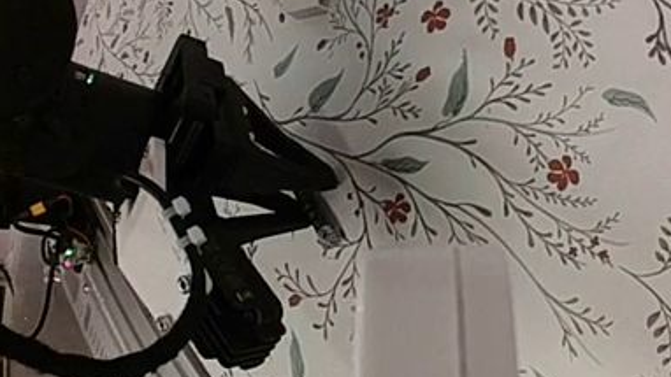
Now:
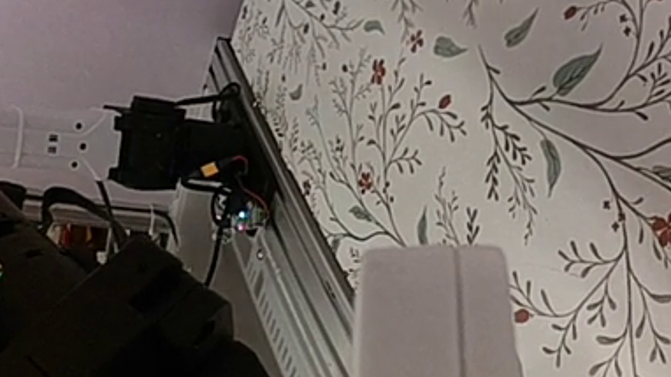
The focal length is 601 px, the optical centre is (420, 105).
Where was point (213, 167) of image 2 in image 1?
[41, 206]
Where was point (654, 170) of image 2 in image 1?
[383, 163]
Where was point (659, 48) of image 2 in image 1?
[385, 65]
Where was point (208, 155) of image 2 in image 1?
[36, 193]
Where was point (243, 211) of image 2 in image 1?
[69, 248]
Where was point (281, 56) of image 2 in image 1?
hidden
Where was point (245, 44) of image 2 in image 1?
hidden
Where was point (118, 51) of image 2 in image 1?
out of view
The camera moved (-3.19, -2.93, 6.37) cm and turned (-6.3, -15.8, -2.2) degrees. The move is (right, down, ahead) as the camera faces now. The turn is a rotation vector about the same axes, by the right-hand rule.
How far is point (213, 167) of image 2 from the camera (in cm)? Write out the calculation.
Same point in image 1: (41, 206)
Lens distortion: too large to triangulate
Depth by eye ≈ 55.5 cm
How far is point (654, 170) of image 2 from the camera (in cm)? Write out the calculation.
Same point in image 1: (383, 163)
Lens distortion: too large to triangulate
Depth by eye ≈ 23.1 cm
